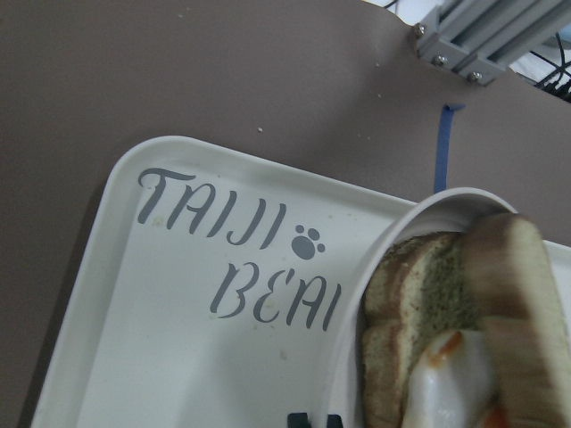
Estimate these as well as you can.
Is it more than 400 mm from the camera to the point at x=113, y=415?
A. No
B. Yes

A

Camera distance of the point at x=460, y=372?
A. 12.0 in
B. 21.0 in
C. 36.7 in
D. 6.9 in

D

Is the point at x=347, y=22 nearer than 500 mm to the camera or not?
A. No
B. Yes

B

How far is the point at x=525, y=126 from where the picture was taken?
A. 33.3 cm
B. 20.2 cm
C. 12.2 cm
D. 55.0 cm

A

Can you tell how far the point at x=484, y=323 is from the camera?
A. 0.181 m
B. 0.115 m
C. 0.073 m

A

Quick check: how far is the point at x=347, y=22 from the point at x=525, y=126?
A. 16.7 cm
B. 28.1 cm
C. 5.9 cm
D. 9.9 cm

A

